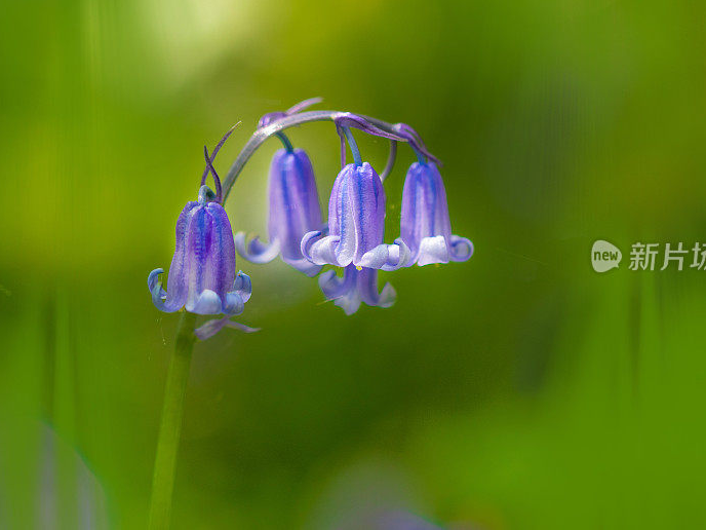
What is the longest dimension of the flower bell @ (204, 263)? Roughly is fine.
1 inch
